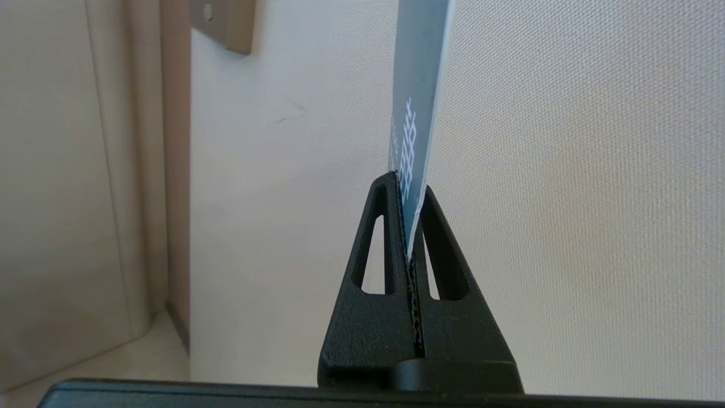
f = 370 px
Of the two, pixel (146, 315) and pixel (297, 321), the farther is pixel (146, 315).
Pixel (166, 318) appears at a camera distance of 94.9 centimetres.
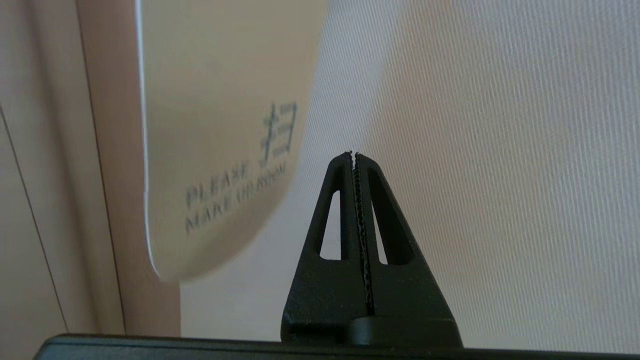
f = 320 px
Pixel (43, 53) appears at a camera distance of 42.3 centimetres.
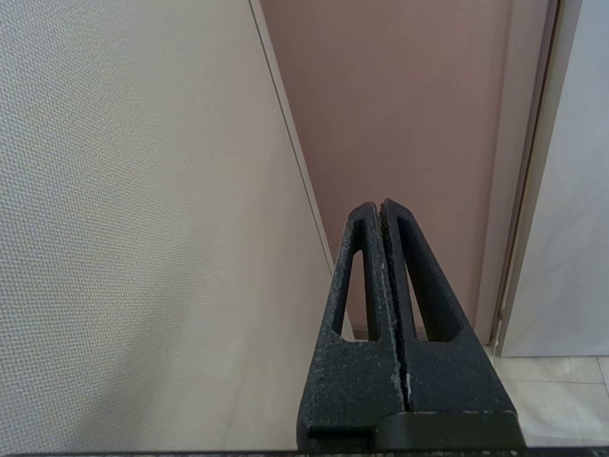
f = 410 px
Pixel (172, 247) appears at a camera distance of 26.7 centimetres.
